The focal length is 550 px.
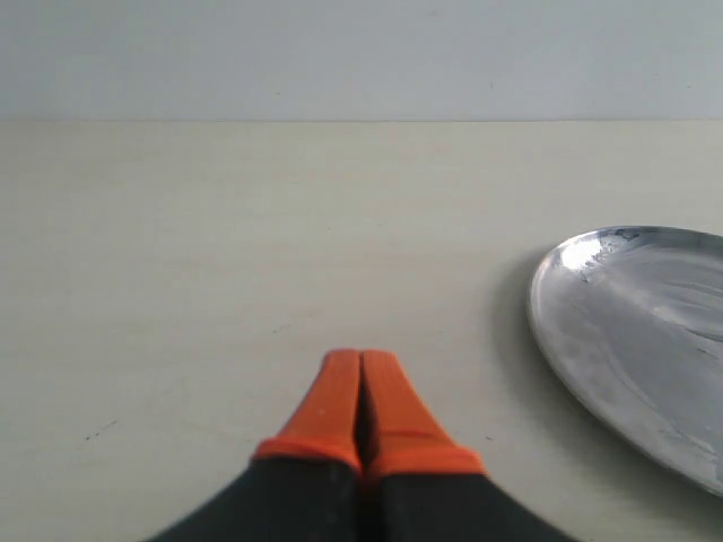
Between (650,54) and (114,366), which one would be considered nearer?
(114,366)

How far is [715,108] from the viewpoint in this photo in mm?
698

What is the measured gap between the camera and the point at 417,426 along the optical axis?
86 millimetres

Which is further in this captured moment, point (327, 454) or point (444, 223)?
point (444, 223)

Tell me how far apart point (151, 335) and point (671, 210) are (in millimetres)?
459

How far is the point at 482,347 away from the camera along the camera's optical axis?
1.191 feet

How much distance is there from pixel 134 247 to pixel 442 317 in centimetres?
24.4

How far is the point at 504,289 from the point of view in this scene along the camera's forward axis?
413mm

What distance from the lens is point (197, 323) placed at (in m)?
0.372

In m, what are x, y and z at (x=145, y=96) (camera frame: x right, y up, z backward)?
(-0.237, 0.165, -0.618)

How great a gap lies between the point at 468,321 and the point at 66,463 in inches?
9.90

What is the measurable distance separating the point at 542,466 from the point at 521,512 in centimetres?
25.4

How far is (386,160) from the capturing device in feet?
1.906

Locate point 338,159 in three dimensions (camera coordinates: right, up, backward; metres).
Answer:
(-0.022, 0.090, -0.579)

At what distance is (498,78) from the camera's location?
64.8 cm

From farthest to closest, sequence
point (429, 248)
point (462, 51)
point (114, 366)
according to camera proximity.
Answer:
point (462, 51), point (429, 248), point (114, 366)

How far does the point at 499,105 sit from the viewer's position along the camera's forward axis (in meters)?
0.668

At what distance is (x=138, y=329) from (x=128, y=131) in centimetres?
32.3

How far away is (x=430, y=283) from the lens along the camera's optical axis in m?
0.416

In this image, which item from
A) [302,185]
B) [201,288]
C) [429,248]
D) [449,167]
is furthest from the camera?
[449,167]

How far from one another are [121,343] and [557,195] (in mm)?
398

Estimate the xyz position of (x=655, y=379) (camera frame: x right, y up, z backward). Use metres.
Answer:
(0.183, -0.083, -0.347)

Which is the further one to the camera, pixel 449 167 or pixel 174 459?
pixel 449 167
